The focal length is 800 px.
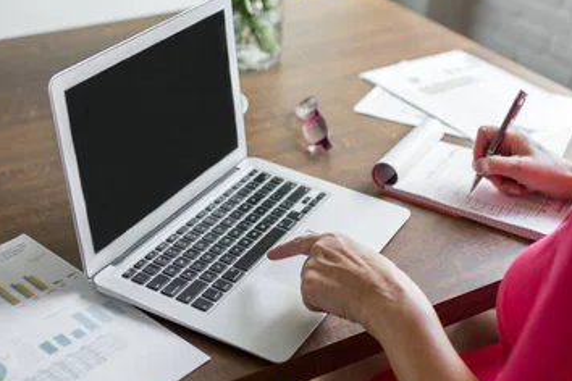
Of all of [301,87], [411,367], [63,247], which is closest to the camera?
[411,367]

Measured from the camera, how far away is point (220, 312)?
0.94m

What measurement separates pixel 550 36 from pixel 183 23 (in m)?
1.82

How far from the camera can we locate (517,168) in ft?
3.88

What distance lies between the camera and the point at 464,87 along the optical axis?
1536 millimetres

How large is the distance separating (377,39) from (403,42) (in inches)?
2.3

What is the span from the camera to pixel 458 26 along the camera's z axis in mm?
2949

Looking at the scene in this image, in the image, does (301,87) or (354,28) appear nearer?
(301,87)

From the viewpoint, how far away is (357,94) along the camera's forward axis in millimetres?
1512

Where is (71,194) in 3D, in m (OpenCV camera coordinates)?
(-0.25, 0.00, 0.92)

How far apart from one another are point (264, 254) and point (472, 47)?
0.88 metres

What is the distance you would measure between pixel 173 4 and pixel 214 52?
5.44ft

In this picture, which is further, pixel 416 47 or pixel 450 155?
pixel 416 47

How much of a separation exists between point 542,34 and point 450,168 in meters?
1.54

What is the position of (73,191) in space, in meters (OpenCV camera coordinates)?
(-0.25, 0.00, 0.92)

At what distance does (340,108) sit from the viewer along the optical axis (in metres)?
1.46

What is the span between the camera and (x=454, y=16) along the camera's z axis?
115 inches

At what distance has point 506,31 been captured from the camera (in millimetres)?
2776

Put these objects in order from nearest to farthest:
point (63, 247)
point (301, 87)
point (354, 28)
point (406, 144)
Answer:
point (63, 247), point (406, 144), point (301, 87), point (354, 28)

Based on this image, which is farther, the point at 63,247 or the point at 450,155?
the point at 450,155

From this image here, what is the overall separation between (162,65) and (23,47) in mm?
718

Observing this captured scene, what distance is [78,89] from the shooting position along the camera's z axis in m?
0.92

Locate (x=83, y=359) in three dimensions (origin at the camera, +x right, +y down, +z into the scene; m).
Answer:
(-0.22, 0.19, 0.88)
